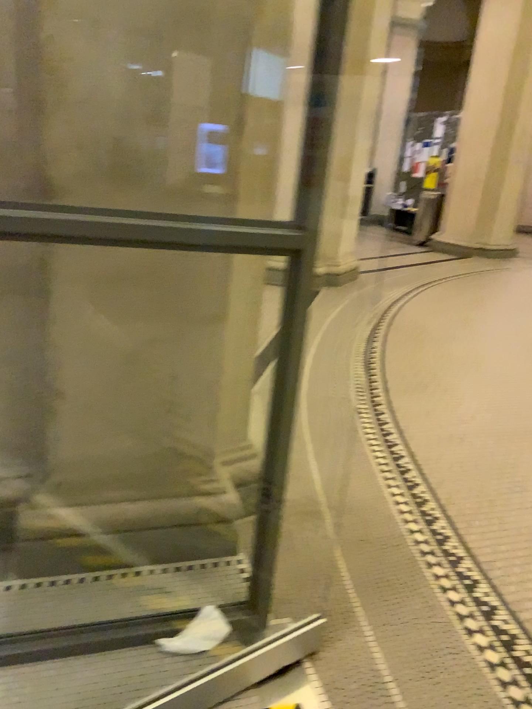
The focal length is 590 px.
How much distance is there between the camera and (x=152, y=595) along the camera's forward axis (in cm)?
184

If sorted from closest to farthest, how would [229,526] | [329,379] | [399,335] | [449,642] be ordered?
[449,642], [229,526], [329,379], [399,335]

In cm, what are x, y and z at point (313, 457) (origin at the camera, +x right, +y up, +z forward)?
(23, -52, 276)

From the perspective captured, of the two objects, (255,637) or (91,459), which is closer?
(255,637)

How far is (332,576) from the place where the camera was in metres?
1.97

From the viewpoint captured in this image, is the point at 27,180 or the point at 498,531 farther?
the point at 498,531

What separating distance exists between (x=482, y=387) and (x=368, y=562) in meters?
2.13

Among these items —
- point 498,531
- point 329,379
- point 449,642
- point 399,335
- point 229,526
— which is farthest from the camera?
point 399,335

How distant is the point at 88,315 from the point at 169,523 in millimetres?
750

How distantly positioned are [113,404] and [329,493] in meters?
1.06

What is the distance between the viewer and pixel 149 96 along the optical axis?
158cm

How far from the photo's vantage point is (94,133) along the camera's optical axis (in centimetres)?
158

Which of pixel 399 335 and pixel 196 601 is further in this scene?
pixel 399 335

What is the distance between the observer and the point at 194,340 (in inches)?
73.3

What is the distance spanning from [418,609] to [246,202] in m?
1.39

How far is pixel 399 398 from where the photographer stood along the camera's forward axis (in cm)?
351

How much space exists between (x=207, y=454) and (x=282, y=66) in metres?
1.29

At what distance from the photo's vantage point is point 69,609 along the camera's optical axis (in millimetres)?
1755

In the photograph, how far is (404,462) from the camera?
2779mm

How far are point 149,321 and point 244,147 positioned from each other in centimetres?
59

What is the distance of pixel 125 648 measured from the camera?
5.33 ft

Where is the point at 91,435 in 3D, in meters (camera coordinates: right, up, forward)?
(-0.55, -0.28, 1.86)

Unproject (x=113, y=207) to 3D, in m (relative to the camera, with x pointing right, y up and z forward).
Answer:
(-0.42, 0.38, 1.62)
